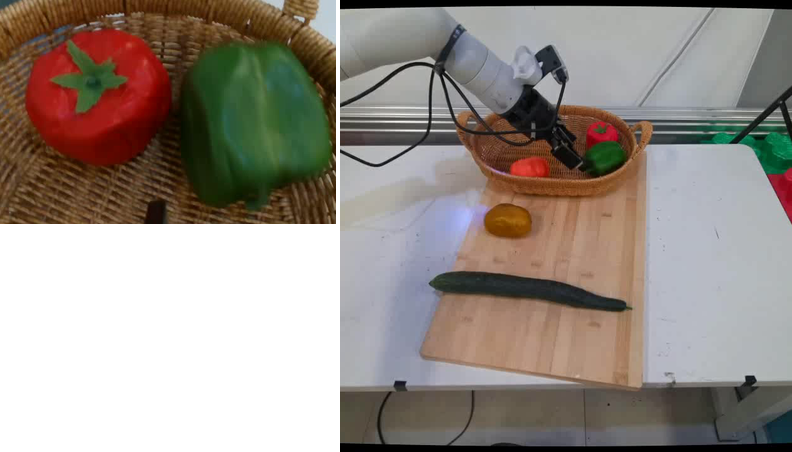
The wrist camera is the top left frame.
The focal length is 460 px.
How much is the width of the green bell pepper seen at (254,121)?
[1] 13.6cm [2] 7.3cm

2

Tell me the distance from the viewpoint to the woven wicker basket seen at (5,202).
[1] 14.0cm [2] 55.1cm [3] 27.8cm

3

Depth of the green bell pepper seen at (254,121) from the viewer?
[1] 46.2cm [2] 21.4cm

2

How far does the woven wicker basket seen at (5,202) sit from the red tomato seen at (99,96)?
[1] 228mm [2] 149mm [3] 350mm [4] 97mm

4

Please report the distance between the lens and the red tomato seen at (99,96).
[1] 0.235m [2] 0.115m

1

